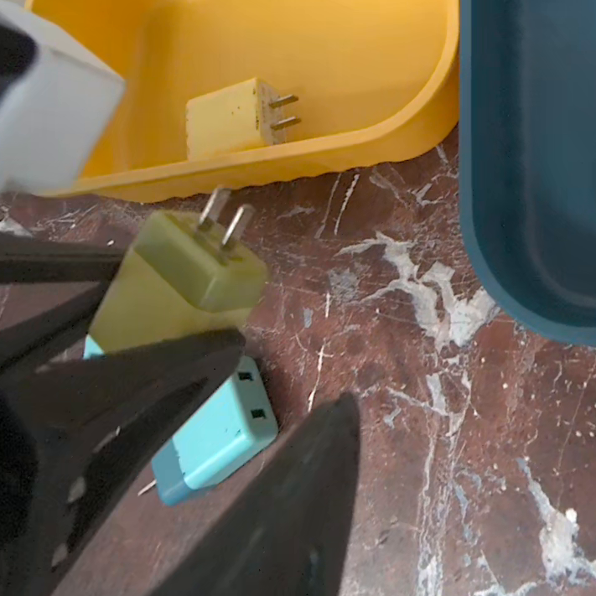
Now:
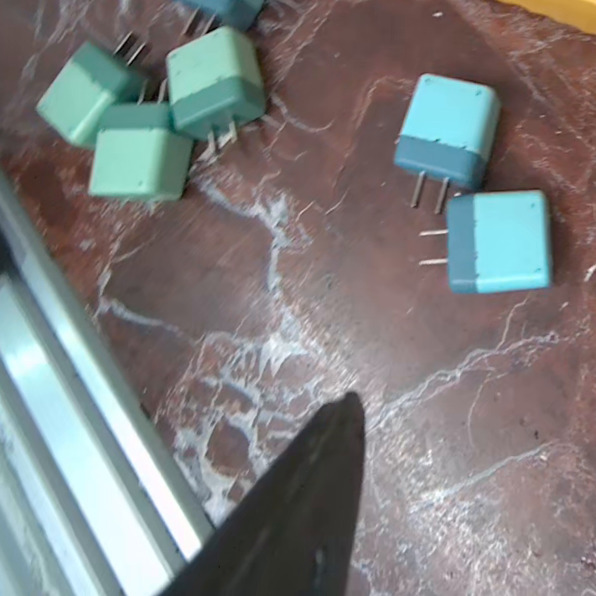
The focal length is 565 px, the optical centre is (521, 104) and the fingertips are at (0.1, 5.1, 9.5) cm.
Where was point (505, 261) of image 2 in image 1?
[206, 445]
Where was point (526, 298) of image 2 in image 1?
[261, 463]
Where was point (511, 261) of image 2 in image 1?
[211, 441]
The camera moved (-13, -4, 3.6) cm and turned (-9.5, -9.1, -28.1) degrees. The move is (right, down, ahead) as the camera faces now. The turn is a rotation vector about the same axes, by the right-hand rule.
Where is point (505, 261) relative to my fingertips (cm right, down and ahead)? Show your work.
In image 1: (206, 445)
Lens distortion: small
Without the rotation = (206, 445) rotated by (9.5, 9.1, 28.1) degrees = (243, 171)
Parallax in x = 243 - 505 = -262 px
Pixels from centre = 243 - 521 = -278 px
Depth = (focal length * move right - pixels from centre * move ahead) / parallax = (565 * (-13) - (-278) * 3.6) / (-262) = (-7345 - (-1000.8)) / (-262) = -6344.2 / (-262) = 24.2 cm
Right of the camera ≈ -0.7 cm
Down from the camera ≈ 6.3 cm
From the fingertips = (right, down, depth) - fingertips = (-0.7, 6.3, 24.2) - (0.1, 5.1, 9.5) = (-0.8, 1.2, 14.7) cm
Would closing now pinch that exact spot? no
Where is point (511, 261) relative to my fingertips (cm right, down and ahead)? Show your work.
In image 1: (211, 441)
Lens distortion: small
Without the rotation = (211, 441) rotated by (9.5, 9.1, 28.1) degrees = (248, 170)
Parallax in x = 248 - 511 = -263 px
Pixels from centre = 248 - 521 = -273 px
Depth = (focal length * move right - pixels from centre * move ahead) / parallax = (565 * (-13) - (-273) * 3.6) / (-263) = (-7345 - (-982.8)) / (-263) = -6362.2 / (-263) = 24.2 cm
Right of the camera ≈ -0.4 cm
Down from the camera ≈ 6.3 cm
From the fingertips = (right, down, depth) - fingertips = (-0.4, 6.3, 24.2) - (0.1, 5.1, 9.5) = (-0.5, 1.2, 14.7) cm
Would closing now pinch that exact spot? no
